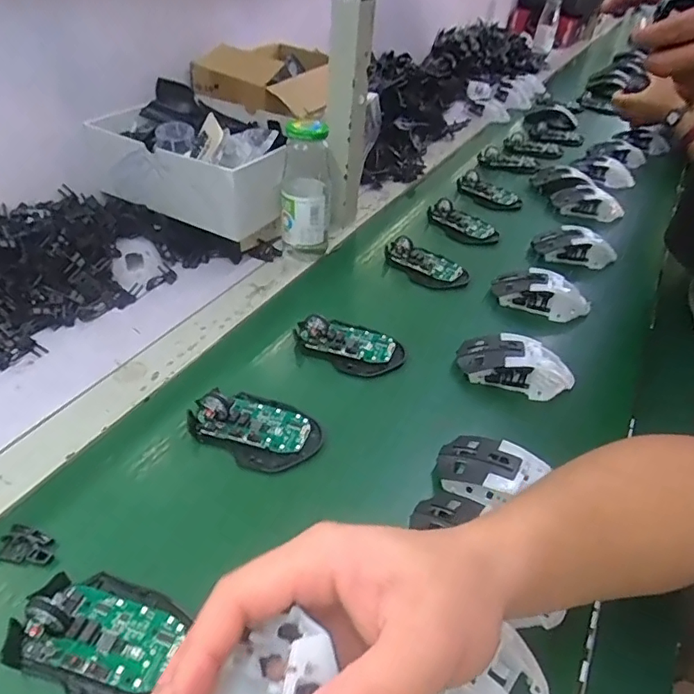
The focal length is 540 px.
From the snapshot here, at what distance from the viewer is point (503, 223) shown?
2.674 ft

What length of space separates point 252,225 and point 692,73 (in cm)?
47.0

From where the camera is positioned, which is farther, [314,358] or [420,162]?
[420,162]

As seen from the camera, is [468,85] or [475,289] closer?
[475,289]

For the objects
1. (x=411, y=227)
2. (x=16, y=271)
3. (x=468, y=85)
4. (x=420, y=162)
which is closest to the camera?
(x=16, y=271)

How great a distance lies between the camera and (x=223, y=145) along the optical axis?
0.601 metres

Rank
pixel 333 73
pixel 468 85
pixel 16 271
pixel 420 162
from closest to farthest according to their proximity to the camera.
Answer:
pixel 16 271 < pixel 333 73 < pixel 420 162 < pixel 468 85

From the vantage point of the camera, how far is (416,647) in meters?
0.182

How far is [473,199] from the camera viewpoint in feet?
2.853

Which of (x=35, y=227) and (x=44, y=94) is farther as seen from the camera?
(x=44, y=94)

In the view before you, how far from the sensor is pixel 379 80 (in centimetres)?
108.3

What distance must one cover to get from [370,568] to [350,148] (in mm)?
605

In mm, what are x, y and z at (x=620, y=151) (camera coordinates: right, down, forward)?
(516, -369, 1013)

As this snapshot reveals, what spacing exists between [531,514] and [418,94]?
3.397ft

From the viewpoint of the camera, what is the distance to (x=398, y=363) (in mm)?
555

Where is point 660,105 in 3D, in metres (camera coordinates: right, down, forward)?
(0.560, -0.431, 0.960)

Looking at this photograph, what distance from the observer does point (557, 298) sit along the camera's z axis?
62.7cm

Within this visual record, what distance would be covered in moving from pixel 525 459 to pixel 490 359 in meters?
0.127

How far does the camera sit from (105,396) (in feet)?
1.647

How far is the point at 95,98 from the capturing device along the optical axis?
679 millimetres

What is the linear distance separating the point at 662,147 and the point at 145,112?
3.136 feet

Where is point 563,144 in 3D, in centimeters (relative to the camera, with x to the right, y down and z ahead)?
(43.4, -40.5, 107.4)

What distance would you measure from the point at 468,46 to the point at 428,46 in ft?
0.476
